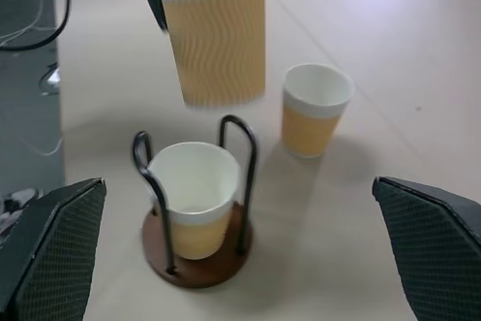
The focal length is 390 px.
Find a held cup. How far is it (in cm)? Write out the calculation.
Pixel: (215, 25)
Edge pixels: (168, 33), (265, 19)
Apparent size = √((265 - 168)² + (33 - 19)²) = 98 px
True size ≈ 5.7 cm
Distance from the camera = focal length × true size / apparent size = 390 × 5.7 / 98 = 22.7 cm
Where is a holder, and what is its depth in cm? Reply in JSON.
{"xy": [196, 273], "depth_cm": 33.2}
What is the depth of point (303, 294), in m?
0.326
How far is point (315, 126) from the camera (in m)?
0.396
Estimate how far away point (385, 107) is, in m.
0.494
